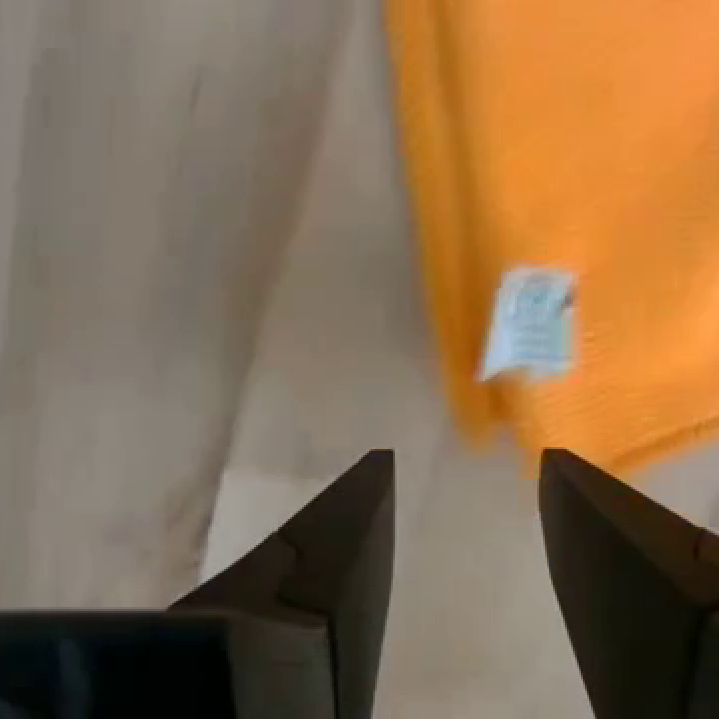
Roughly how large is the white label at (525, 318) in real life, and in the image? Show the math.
Physical size ~ 2.5 cm
Edges: (525, 266), (525, 376)
Size in the image = 376 - 266 = 110 px
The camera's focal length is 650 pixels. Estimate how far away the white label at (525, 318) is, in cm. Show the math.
Depth = focal length * physical size / size in the image = 650 * 2.5 / 110 = 14.8 cm
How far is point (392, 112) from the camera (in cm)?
12.8
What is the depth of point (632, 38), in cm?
13.3
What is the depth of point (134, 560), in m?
0.145
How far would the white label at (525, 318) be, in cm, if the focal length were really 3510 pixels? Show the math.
Depth = focal length * physical size / size in the image = 3510 * 2.5 / 110 = 79.8 cm
